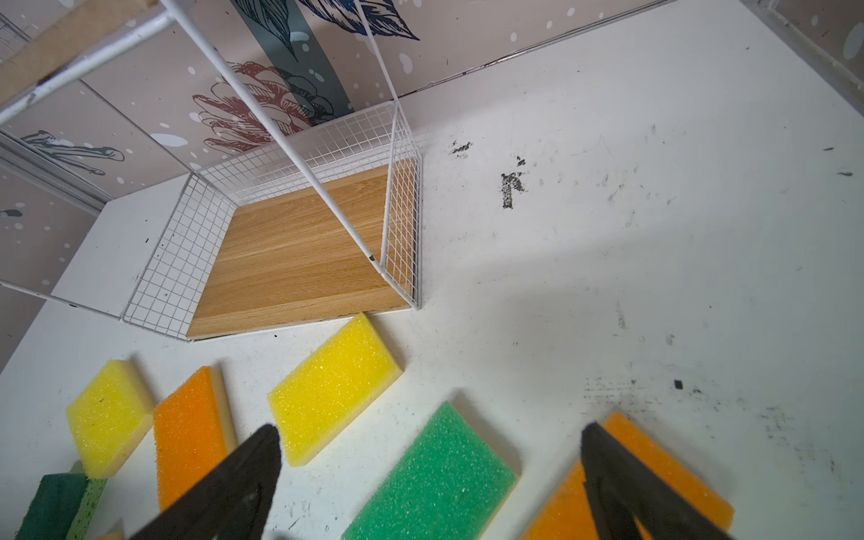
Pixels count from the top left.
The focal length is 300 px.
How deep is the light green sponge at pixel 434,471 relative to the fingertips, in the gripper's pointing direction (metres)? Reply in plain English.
The gripper's remaining advance to be level with the light green sponge at pixel 434,471 is 0.069 m.

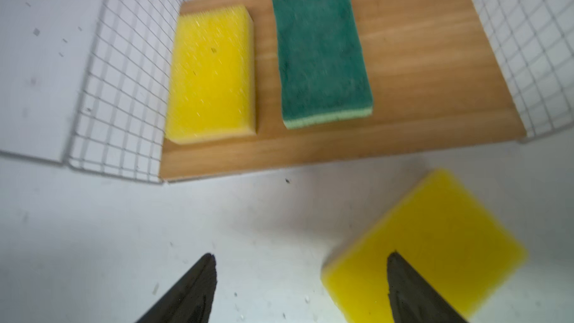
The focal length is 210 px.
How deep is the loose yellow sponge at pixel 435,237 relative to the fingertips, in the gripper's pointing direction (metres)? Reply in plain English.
The gripper's remaining advance to be level with the loose yellow sponge at pixel 435,237 is 0.037 m.

